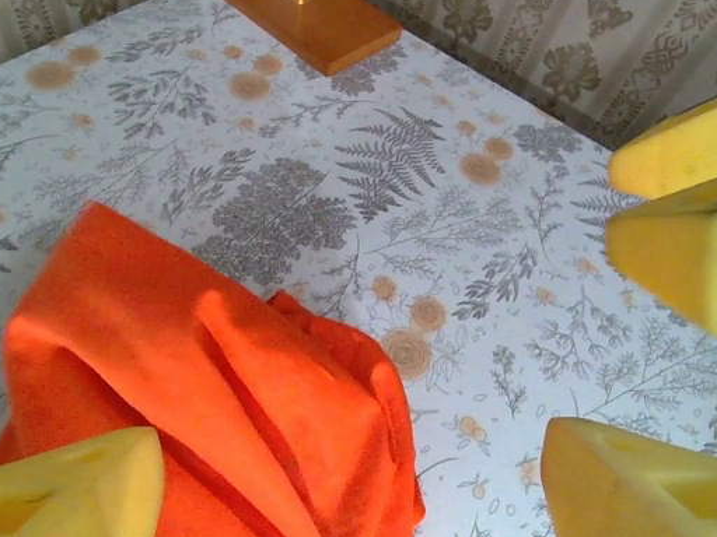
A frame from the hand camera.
What is the distance between the camera and the brown-orange block at [304, 10]? Use a full sentence. The estimated depth of the brown-orange block at [304, 10] from the camera is 59.1 centimeters.
How far apart, point to point, are the spot at [69, 388] and the brown-orange block at [304, 10]? Use a full sentence. Taking depth into account, the spot at [69, 388] and the brown-orange block at [304, 10] are 48.0 centimeters apart.
Estimate the distance that separates the spot at [640, 102] and the spot at [406, 362]. Reply in plain English. Straight-line distance, the spot at [640, 102] to the spot at [406, 362]: 40.6 centimeters.
Identify the one closer to the camera: the spot at [406, 362] or the spot at [32, 364]. Use a full sentence. Between the spot at [32, 364] and the spot at [406, 362], the nearer to the camera turns out to be the spot at [32, 364].
What's the distance from my viewpoint to the spot at [39, 244]? Use a full sentence. Along the camera's viewing axis, the spot at [39, 244] is 39.0 centimeters out.
Are the camera and the spot at [639, 369] more than 20 centimeters apart? (yes/no) yes
depth from camera for the spot at [640, 102]
Use a full sentence. The spot at [640, 102] appears at a camera distance of 58.1 centimeters.
